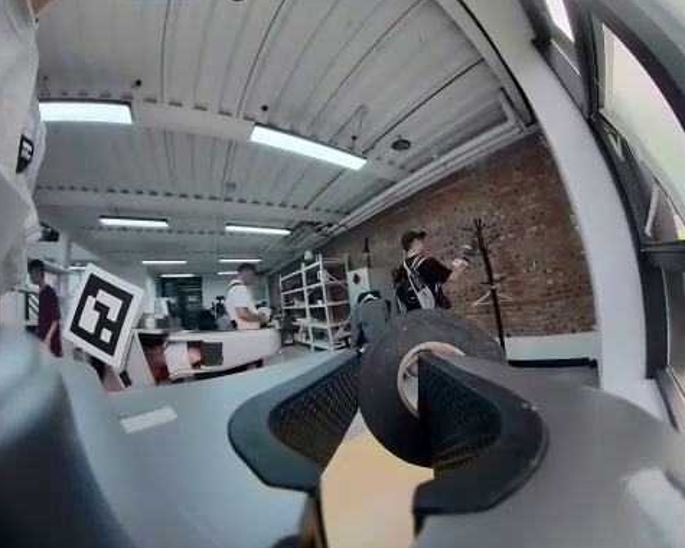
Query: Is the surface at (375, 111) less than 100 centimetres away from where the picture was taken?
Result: No
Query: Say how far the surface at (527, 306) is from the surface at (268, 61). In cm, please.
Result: 326.5 centimetres
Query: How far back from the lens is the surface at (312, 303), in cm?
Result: 506.1 centimetres
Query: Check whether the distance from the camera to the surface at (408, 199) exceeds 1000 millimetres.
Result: Yes
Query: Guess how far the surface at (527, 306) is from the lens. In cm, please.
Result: 178.7 centimetres
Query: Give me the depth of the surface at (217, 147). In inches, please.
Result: 83.4 inches
